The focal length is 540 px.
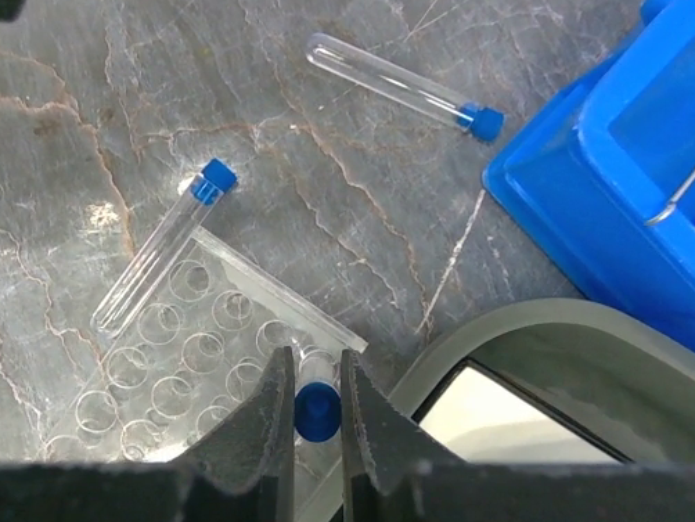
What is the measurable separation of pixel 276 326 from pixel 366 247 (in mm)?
51

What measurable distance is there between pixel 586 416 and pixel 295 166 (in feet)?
0.551

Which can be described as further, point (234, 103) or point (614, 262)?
point (234, 103)

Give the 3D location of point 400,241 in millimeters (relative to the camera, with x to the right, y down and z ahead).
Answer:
(23, -8, 236)

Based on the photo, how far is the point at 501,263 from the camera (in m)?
0.243

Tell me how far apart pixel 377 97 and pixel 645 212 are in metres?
0.120

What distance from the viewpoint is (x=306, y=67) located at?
0.232m

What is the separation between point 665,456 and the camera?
240mm

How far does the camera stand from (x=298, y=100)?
0.231 meters

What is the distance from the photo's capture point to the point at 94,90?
8.61 inches

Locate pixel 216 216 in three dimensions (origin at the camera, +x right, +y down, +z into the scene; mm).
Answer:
(-54, -18, 225)

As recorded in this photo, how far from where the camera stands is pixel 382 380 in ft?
0.378

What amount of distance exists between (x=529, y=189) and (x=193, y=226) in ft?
0.447

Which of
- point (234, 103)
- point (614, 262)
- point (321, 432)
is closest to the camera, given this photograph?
point (321, 432)

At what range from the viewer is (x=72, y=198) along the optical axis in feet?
0.709

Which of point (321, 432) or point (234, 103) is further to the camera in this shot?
point (234, 103)

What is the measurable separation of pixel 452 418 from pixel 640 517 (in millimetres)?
173

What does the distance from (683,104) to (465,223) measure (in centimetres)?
11.4

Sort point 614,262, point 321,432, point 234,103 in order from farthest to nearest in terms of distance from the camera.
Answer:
point 234,103 > point 614,262 > point 321,432

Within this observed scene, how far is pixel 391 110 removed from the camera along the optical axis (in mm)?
237

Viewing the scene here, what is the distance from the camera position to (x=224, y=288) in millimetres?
223

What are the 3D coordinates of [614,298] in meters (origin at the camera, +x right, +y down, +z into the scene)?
(0.111, 0.016, 0.227)

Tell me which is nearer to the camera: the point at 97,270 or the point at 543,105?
the point at 97,270
